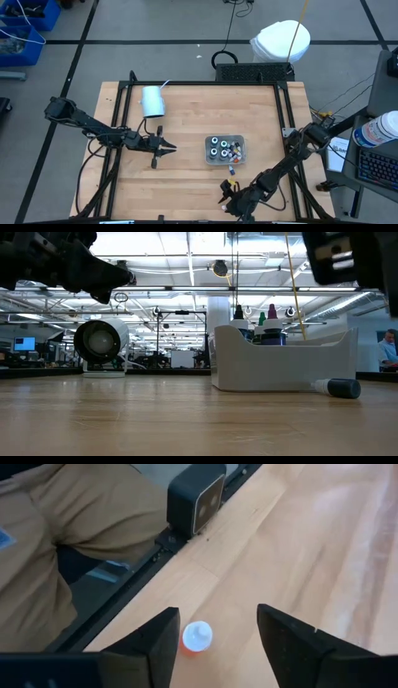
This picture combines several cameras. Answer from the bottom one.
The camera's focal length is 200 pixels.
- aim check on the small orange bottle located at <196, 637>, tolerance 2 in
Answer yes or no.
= yes
